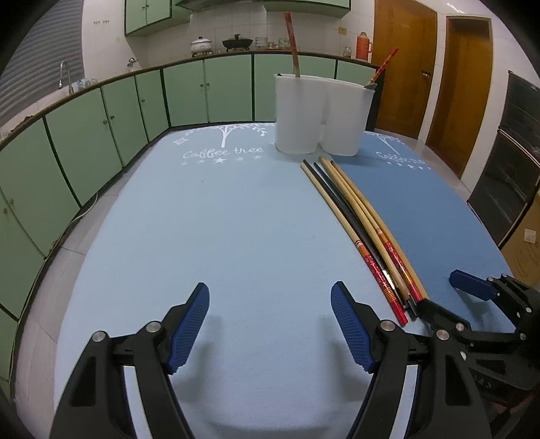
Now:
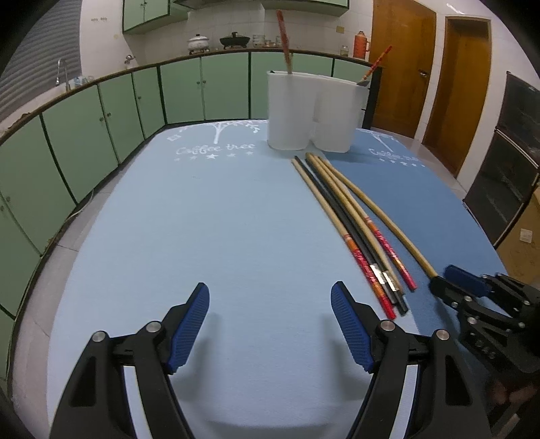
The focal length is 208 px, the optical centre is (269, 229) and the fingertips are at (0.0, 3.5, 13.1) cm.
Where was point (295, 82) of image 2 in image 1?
[304, 85]
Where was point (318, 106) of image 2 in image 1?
[327, 109]
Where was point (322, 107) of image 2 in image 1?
[330, 110]
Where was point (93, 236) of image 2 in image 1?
[100, 240]
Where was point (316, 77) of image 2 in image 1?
[324, 80]
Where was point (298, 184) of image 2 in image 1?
[307, 188]
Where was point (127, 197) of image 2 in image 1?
[134, 202]
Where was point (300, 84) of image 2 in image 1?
[309, 87]
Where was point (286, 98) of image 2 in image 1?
[294, 101]
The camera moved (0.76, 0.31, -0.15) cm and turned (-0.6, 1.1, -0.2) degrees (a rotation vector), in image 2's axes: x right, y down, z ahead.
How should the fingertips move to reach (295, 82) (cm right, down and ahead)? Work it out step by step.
Match in image 1: (304, 85)
Lens distortion: too large to triangulate
Depth by eye ≈ 22.3 cm
Right of the camera ≈ 3.5 cm
Down from the camera ≈ -19.6 cm
Offset = (right, down, depth) − fingertips = (3.5, -19.6, 22.3) − (0.0, 3.5, 13.1) = (3.5, -23.1, 9.2) cm
Would closing now pinch that exact spot? no
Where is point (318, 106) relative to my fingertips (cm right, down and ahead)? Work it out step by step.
Match in image 1: (327, 109)
Lens distortion: too large to triangulate
Depth by eye ≈ 26.1 cm
Right of the camera ≈ 7.2 cm
Down from the camera ≈ -18.2 cm
Offset = (right, down, depth) − fingertips = (7.2, -18.2, 26.1) − (0.0, 3.5, 13.1) = (7.2, -21.7, 13.0) cm
Would closing now pinch that exact spot? no
